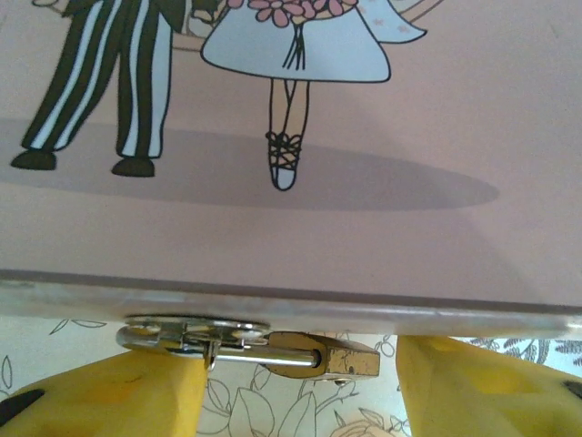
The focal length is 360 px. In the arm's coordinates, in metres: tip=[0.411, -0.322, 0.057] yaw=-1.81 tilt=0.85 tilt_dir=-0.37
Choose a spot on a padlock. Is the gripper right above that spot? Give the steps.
Padlock: pixel (341, 357)
Going straight down, the gripper lands at: (300, 348)
Error right in the image ≈ 0.013 m
Error up in the image ≈ -0.002 m
Image right, in the arm's axes = (cos(yaw), sin(yaw)) = (cos(-1.81), sin(-1.81)) = (-0.237, -0.972)
Image up, in the arm's axes = (-sin(yaw), cos(yaw)) = (0.972, -0.237)
Move = error right * image right + error up * image up = 0.013 * (-0.237, -0.972) + (-0.002) * (0.972, -0.237) = (-0.005, -0.012) m
Goal = tip + move = (0.411, -0.322) + (-0.005, -0.012) = (0.406, -0.334) m
Distance to move = sqrt((-0.005)^2 + (-0.012)^2) = 0.013 m
Lined up (within 0.02 m)? 0.013 < 0.02, so yes
